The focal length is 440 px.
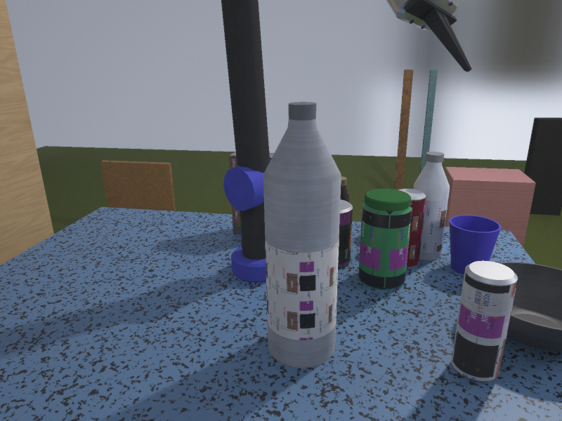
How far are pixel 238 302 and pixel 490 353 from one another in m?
0.353

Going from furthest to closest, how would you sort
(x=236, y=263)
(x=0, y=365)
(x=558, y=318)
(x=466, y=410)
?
(x=236, y=263)
(x=558, y=318)
(x=0, y=365)
(x=466, y=410)

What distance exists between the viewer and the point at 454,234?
73.4 centimetres

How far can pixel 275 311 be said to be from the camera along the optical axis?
1.715 ft

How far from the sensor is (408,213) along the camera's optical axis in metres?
0.664

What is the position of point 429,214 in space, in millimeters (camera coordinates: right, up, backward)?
(263, -7, -771)

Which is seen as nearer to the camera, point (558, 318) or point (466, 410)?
point (466, 410)

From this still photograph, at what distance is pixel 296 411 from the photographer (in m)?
0.468

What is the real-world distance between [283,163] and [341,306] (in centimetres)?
29.0

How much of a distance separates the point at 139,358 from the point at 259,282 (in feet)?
0.781

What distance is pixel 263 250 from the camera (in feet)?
2.392

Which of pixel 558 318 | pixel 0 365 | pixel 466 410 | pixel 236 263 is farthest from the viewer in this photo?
pixel 236 263

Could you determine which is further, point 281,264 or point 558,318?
point 558,318

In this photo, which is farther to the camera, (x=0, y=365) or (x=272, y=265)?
(x=0, y=365)

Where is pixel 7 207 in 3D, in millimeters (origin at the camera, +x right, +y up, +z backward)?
(-1117, 13, -1779)

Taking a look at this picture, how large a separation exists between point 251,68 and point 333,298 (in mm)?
351

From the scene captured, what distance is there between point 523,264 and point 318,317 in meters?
0.352

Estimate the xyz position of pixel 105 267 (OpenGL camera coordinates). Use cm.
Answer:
(-31.9, -10.4, -78.9)

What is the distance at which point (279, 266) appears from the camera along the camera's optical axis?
0.496m

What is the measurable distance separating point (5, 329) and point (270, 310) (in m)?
0.388

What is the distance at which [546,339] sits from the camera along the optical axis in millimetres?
513

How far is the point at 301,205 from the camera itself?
1.512 ft

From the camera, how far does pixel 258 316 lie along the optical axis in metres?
0.636
